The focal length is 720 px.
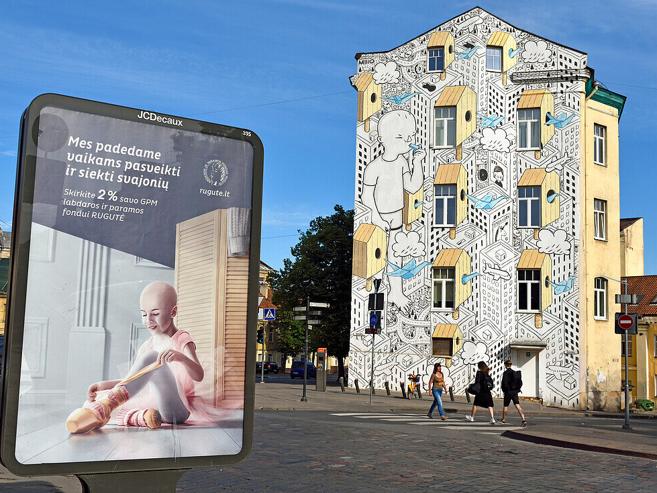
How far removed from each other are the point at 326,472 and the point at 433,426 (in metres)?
8.88

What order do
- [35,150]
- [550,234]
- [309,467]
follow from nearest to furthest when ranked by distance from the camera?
[35,150] → [309,467] → [550,234]

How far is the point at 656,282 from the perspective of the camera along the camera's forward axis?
194 ft

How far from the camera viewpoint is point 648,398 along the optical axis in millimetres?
54703

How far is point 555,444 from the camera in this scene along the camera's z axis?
14489 millimetres

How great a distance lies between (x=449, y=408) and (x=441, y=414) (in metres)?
6.10

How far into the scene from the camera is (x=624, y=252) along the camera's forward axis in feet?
184

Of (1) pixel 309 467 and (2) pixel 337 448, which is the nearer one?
(1) pixel 309 467

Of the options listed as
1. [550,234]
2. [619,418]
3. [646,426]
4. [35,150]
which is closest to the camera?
[35,150]

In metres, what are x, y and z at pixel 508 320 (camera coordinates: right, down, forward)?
(8.51, 3.48, 34.34)

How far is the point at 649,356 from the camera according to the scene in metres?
55.7

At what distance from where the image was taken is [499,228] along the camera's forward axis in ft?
114

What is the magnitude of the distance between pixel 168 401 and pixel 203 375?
0.82 ft

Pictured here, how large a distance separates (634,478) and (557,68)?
28.6 meters

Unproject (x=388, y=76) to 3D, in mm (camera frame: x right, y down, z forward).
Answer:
(3113, -8778, 37324)

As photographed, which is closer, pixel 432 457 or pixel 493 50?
pixel 432 457

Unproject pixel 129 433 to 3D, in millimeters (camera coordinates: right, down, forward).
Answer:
(-1072, 1008, 3873)

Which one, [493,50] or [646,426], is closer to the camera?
[646,426]

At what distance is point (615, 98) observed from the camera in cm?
3678

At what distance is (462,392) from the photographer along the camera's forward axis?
34328mm

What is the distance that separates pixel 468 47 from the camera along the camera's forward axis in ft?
119

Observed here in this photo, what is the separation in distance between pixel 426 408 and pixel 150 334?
74.9ft

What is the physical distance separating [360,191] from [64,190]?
33.4 meters
